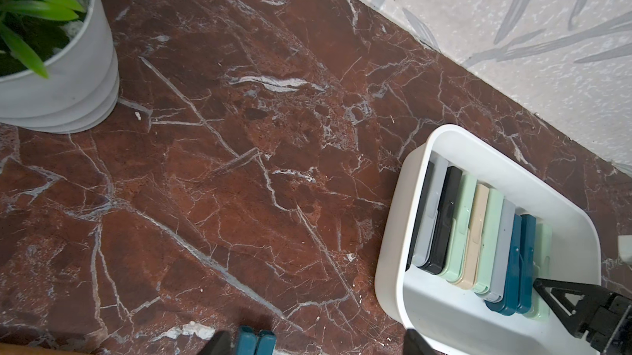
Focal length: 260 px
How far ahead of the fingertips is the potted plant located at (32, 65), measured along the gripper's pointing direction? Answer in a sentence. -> The gripper's remaining advance to be level with the potted plant located at (32, 65) is 9.8 cm.
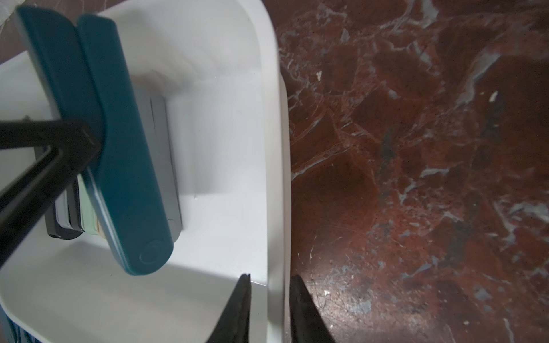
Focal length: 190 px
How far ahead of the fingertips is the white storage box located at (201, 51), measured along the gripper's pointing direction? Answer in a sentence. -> The gripper's remaining advance to be level with the white storage box located at (201, 51) is 10.6 cm.
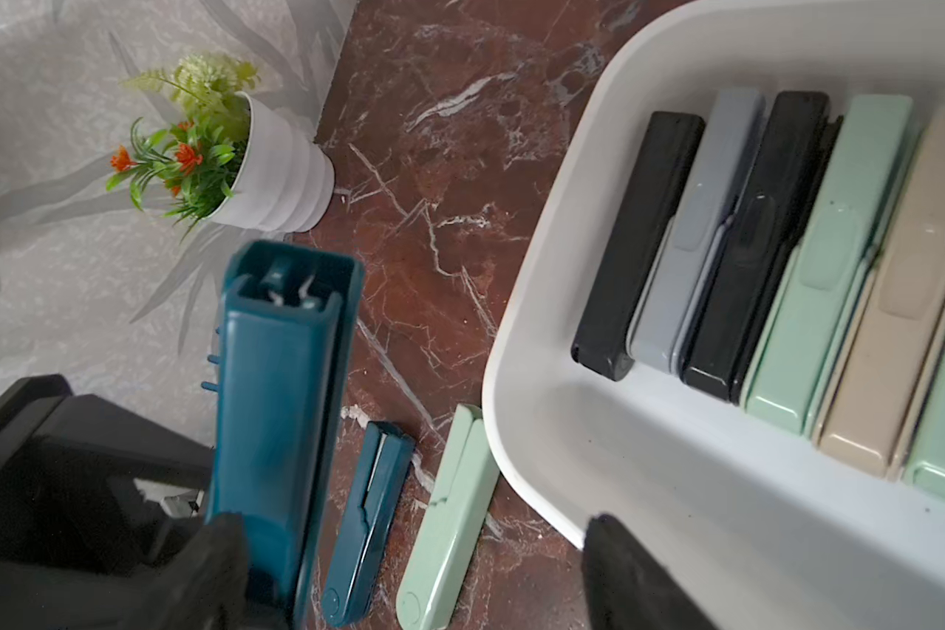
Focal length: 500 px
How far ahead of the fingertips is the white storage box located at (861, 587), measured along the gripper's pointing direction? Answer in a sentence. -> The gripper's remaining advance to be level with the white storage box located at (861, 587) is 6.7 cm.
